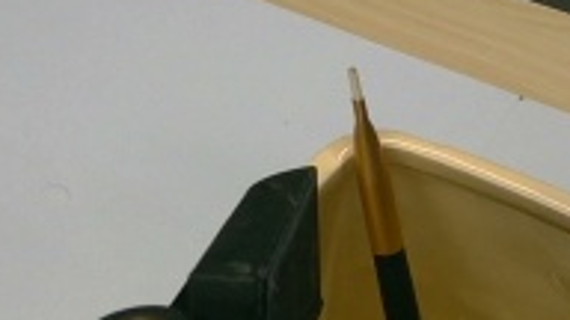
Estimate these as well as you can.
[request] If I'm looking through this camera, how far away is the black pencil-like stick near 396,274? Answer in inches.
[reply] 5.1 inches
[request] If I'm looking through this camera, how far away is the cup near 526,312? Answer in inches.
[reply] 6.2 inches
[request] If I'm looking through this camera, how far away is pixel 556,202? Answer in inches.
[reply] 4.9 inches
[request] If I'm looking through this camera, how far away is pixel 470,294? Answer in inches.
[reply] 6.5 inches
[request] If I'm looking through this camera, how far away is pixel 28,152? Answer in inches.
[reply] 12.6 inches
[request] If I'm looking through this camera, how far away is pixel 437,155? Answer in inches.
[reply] 5.4 inches
